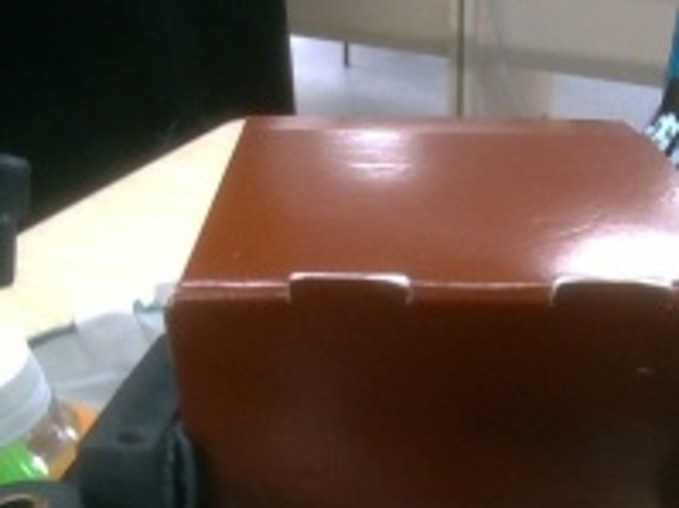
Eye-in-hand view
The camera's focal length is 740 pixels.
(1) What distance separates the spot at pixel (185, 226) from the camera?
Solution: 22.7 inches from the camera.
(2) depth of the spot at pixel (486, 349)
Solution: I'd say 2.7 inches.
(3) How far apart are the spot at pixel (486, 349) and the spot at pixel (452, 236) in real space, point to point?
Solution: ~0.5 inches
(4) Please tell me the depth of the spot at pixel (397, 417) as seen from the camera.
Solution: 2.8 inches from the camera.
(5) I'd like the distance from the camera to the spot at pixel (530, 342).
Solution: Around 2.7 inches.
(6) Checking: how far is the spot at pixel (479, 284) from the spot at pixel (397, 417)?
Solution: That's roughly 0.6 inches.
(7) Camera-to-spot at pixel (479, 284) range?
Solution: Roughly 2.6 inches from the viewpoint.
(8) Given 1 inch, is the spot at pixel (349, 264) nearer the camera than that?
Solution: no
